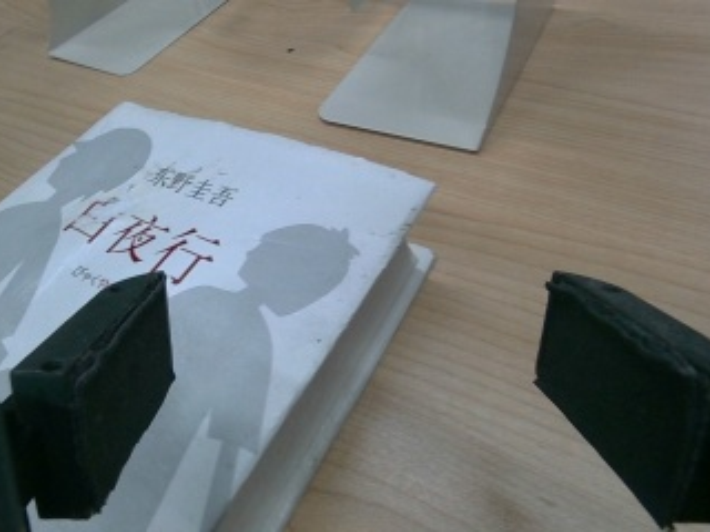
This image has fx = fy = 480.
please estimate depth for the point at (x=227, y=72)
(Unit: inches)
11.1 in.
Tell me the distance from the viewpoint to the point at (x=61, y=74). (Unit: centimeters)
30.9 cm.
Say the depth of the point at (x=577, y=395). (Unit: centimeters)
9.0 cm.
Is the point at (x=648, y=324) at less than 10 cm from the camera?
Yep.
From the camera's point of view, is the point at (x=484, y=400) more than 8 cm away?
Yep.
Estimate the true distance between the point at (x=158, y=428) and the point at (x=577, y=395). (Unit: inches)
3.5 in.
